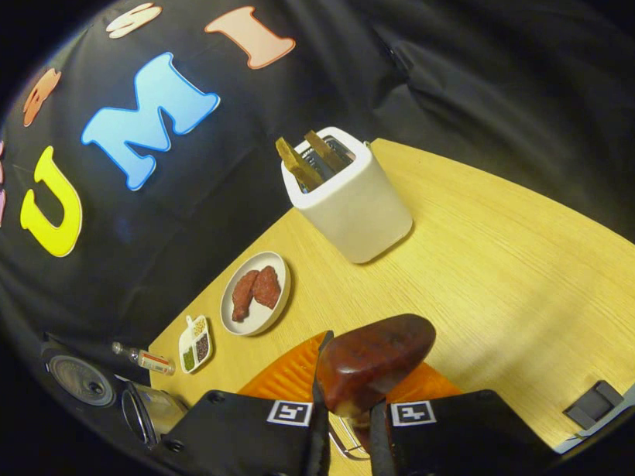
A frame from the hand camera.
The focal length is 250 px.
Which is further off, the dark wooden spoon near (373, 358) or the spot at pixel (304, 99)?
The spot at pixel (304, 99) is the more distant one.
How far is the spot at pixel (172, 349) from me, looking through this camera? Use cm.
Roughly 60.9 centimetres from the viewpoint.
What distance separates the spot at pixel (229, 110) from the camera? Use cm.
Close to 57.9 centimetres.
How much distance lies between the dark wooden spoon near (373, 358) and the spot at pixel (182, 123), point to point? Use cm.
Close to 73.4 centimetres.
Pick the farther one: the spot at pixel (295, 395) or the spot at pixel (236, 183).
The spot at pixel (236, 183) is more distant.
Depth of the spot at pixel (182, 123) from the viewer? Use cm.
I'd say 54.1 centimetres.
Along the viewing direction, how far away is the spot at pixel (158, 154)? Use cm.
The camera is 55.0 centimetres from the spot at pixel (158, 154).
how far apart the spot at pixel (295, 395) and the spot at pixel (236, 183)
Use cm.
Straight line: 69.5 centimetres.
